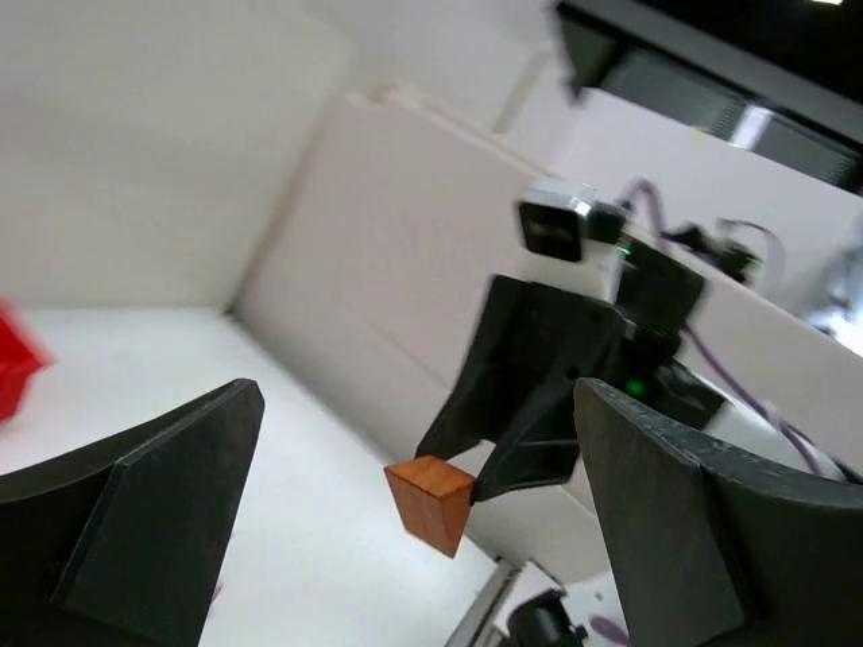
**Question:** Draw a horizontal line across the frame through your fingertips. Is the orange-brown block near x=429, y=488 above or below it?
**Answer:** below

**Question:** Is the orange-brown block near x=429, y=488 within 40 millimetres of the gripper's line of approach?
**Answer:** no

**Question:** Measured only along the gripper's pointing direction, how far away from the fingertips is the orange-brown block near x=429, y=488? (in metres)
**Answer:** roughly 0.010 metres

